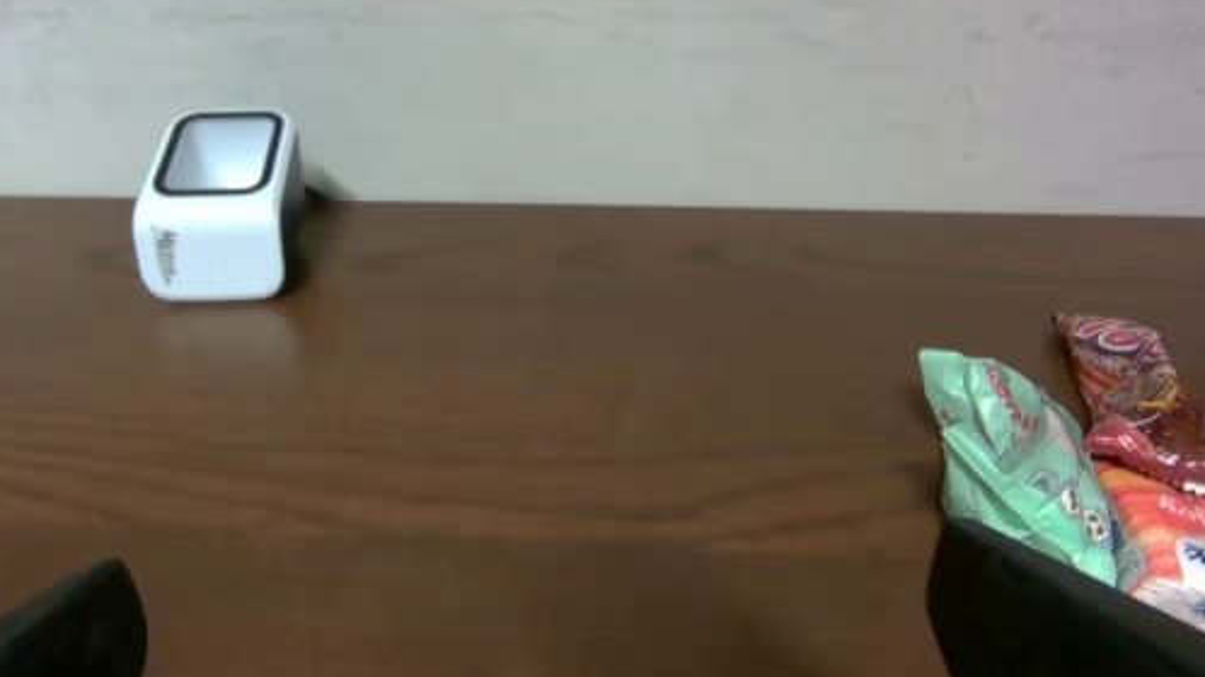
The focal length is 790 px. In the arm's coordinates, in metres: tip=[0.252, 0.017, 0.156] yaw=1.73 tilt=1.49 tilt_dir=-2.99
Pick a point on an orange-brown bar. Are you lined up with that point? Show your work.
Orange-brown bar: pixel (1133, 397)
Spot straight below the gripper: below the image
Error right in the image ~ 0.272 m
Error up in the image ~ 0.216 m
Image right, in the arm's axes = (cos(yaw), sin(yaw)) = (cos(1.73), sin(1.73)) = (-0.159, 0.987)
Image up, in the arm's axes = (-sin(yaw), cos(yaw)) = (-0.987, -0.159)
Move = error right * image right + error up * image up = 0.272 * (-0.159, 0.987) + 0.216 * (-0.987, -0.159) = (-0.256, 0.234) m
New position = tip + move = (0.252, 0.017) + (-0.256, 0.234) = (-0.004, 0.251) m
Length of the move = sqrt((-0.256)**2 + 0.234**2) = 0.347 m
Lined up (within 0.02 m)? 0.347 >= 0.02, so no
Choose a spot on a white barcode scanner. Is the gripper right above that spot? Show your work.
White barcode scanner: pixel (221, 201)
Spot straight below the gripper: below the image
Error right in the image ~ -0.169 m
Error up in the image ~ 0.364 m
Image right, in the arm's axes = (cos(yaw), sin(yaw)) = (cos(1.73), sin(1.73)) = (-0.159, 0.987)
Image up, in the arm's axes = (-sin(yaw), cos(yaw)) = (-0.987, -0.159)
Move = error right * image right + error up * image up = -0.169 * (-0.159, 0.987) + 0.364 * (-0.987, -0.159) = (-0.332, -0.225) m
New position = tip + move = (0.252, 0.017) + (-0.332, -0.225) = (-0.080, -0.208) m
Length of the move = sqrt((-0.332)**2 + (-0.225)**2) = 0.401 m
Lined up (within 0.02 m)? 0.401 >= 0.02, so no
